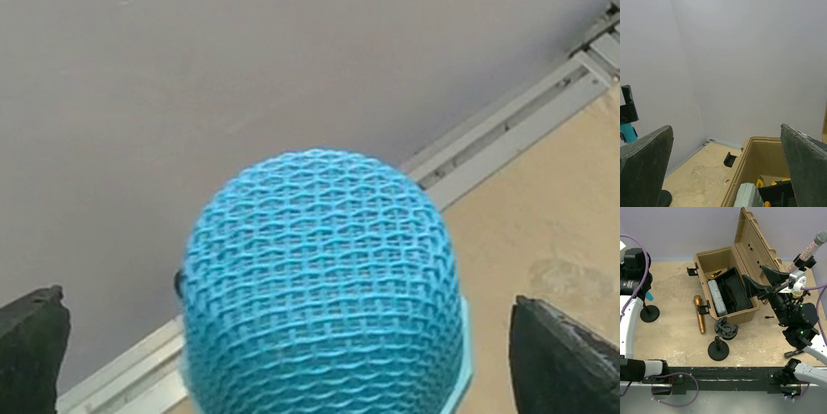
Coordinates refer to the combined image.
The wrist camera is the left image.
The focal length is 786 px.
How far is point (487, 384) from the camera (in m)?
0.50
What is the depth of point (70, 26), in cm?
31.1
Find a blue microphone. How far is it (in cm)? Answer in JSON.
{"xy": [323, 314], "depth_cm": 10.7}
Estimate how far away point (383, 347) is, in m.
0.11
